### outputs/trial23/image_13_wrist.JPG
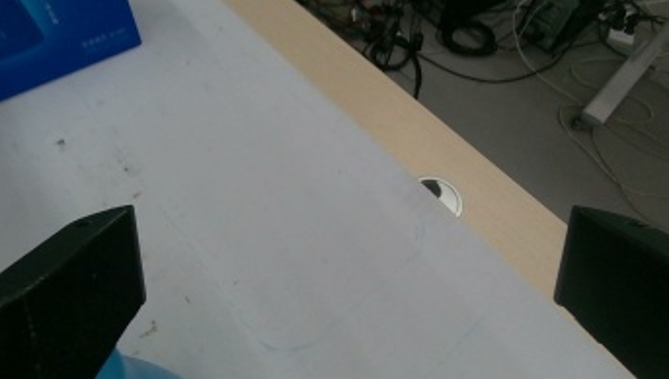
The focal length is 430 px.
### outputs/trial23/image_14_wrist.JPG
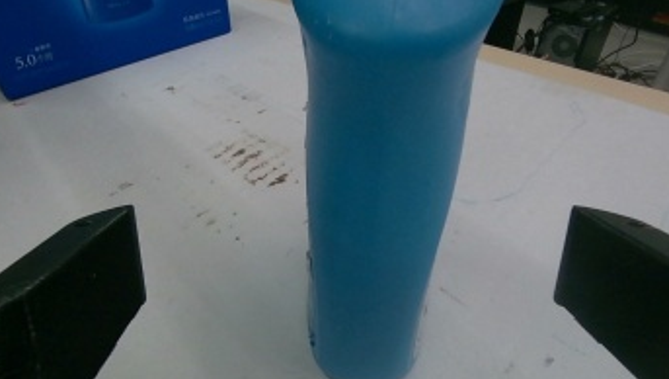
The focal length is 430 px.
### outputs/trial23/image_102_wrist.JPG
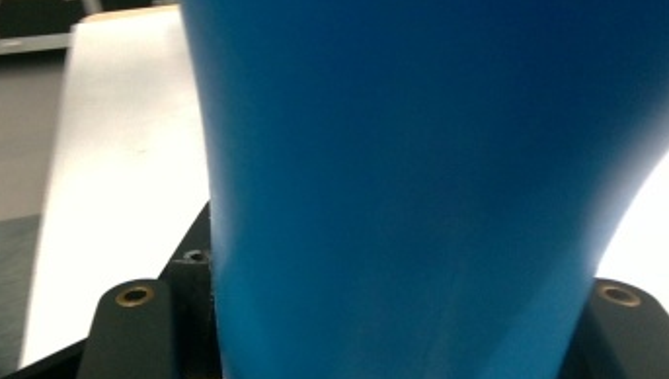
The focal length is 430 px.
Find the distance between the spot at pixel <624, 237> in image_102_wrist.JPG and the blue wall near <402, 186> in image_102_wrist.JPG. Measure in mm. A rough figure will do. 271
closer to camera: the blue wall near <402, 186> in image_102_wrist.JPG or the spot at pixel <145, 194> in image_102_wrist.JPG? blue wall near <402, 186> in image_102_wrist.JPG
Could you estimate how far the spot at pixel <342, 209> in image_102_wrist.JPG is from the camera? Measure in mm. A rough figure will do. 47
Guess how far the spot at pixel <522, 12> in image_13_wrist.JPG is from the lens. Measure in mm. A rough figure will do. 1642
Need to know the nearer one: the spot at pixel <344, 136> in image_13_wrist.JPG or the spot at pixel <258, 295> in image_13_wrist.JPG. spot at pixel <258, 295> in image_13_wrist.JPG
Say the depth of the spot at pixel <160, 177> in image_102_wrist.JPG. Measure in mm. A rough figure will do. 277
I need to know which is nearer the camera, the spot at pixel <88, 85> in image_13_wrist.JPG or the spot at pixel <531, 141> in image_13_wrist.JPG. spot at pixel <88, 85> in image_13_wrist.JPG
